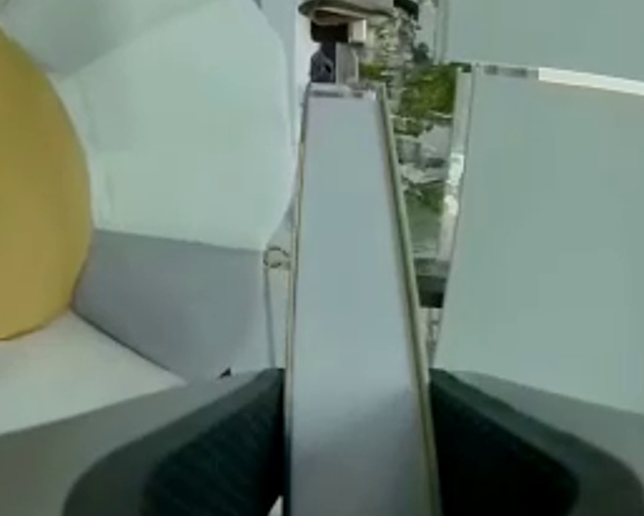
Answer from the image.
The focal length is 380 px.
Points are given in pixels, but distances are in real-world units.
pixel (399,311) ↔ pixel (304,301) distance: 3 cm
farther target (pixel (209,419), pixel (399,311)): Pixel (399,311)
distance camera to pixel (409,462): 9 cm
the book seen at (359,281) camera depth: 12 cm
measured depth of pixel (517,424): 7 cm
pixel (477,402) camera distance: 9 cm
